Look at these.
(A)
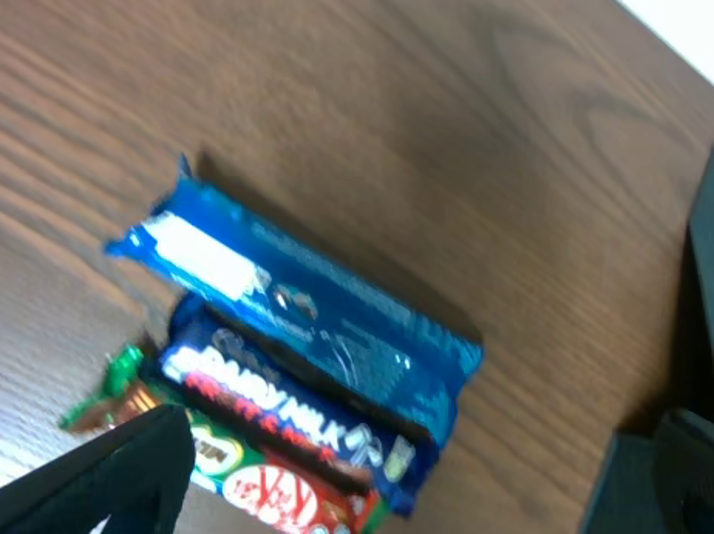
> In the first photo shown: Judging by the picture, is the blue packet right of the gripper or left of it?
left
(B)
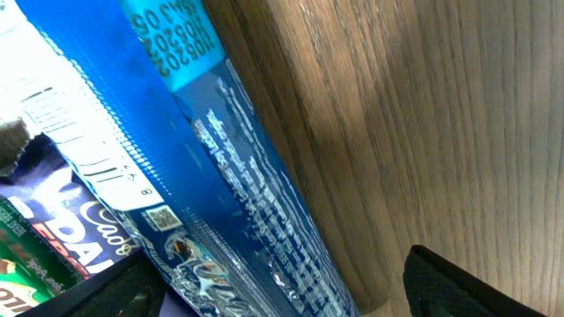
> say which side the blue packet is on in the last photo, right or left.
left
